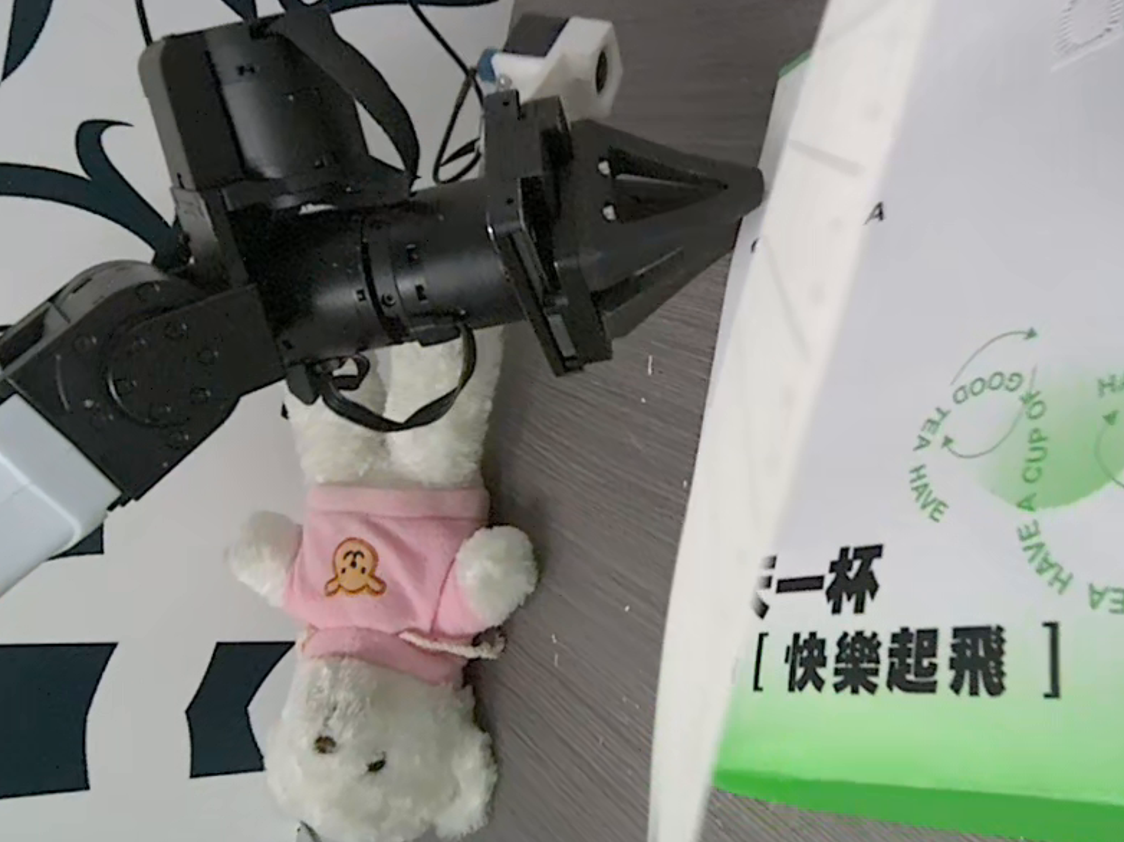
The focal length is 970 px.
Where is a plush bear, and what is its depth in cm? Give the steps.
Pixel: (398, 575)
Edges: (292, 614), (535, 574)
Size in the image = √((535 - 292)² + (614 - 574)²) = 246 px
Real size ≈ 15.3 cm
Depth = focal length × real size / size in the image = 970 × 15.3 / 246 = 60.3 cm
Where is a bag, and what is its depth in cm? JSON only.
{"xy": [1107, 605], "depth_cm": 21.5}
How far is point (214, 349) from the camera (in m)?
0.34
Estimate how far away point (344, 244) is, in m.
0.37
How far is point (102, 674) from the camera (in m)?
0.67
